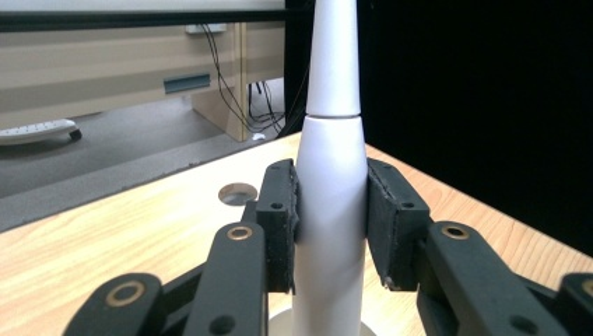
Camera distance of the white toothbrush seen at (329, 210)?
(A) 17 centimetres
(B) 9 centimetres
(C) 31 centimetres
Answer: (B) 9 centimetres
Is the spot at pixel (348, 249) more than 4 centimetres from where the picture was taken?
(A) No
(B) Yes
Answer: (B) Yes
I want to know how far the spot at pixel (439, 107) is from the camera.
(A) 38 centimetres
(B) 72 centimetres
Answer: (B) 72 centimetres
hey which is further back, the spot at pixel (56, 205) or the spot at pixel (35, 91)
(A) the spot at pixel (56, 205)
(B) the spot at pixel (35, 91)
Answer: (A) the spot at pixel (56, 205)
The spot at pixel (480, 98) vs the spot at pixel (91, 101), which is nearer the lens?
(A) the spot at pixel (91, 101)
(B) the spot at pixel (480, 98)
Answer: (B) the spot at pixel (480, 98)
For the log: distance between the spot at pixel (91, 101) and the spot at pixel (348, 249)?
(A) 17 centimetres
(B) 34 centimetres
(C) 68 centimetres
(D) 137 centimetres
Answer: (D) 137 centimetres
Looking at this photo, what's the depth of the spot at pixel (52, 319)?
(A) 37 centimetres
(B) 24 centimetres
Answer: (B) 24 centimetres
